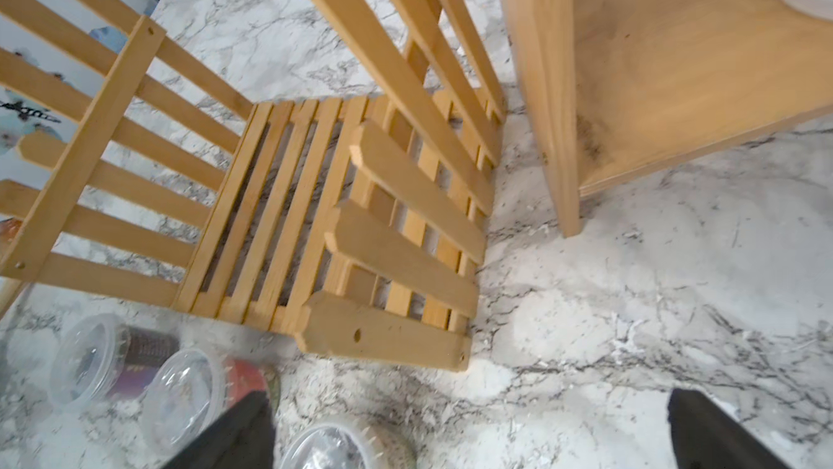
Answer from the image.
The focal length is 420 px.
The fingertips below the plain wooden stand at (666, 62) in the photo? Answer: Yes.
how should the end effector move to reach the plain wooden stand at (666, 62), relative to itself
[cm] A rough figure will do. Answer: The fingertips need to go 12 centimeters right, 4 centimeters up and 19 centimeters forward.
